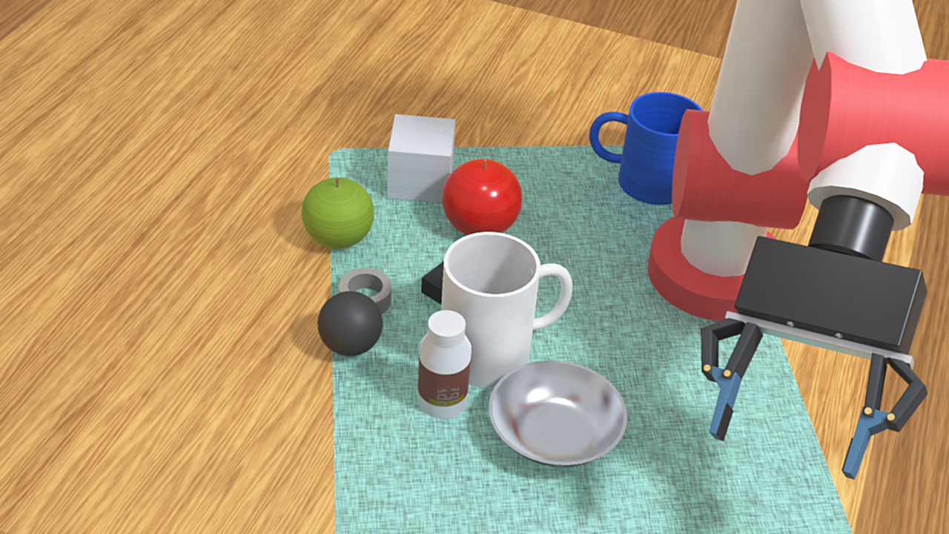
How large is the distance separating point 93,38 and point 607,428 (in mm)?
790

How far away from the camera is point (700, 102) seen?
4.790ft

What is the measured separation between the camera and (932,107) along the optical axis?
89.4cm

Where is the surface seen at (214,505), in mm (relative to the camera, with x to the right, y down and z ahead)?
(-203, 186, 1010)

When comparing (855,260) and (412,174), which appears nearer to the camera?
(855,260)

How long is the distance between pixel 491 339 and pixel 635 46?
59.0cm

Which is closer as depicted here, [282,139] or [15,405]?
[15,405]

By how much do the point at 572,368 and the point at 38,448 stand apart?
1.456 ft

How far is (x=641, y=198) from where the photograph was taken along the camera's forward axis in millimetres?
1318

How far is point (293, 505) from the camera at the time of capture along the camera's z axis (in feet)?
3.329

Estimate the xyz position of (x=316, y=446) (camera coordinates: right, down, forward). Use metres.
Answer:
(-0.130, 0.147, 1.059)

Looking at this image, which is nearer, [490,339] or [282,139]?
[490,339]

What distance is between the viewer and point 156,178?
4.280 feet

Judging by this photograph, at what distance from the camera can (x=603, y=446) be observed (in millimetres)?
1058

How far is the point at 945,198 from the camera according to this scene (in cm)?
269.0

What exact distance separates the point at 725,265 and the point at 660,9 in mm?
2119

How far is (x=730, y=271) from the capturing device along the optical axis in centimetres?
118.6
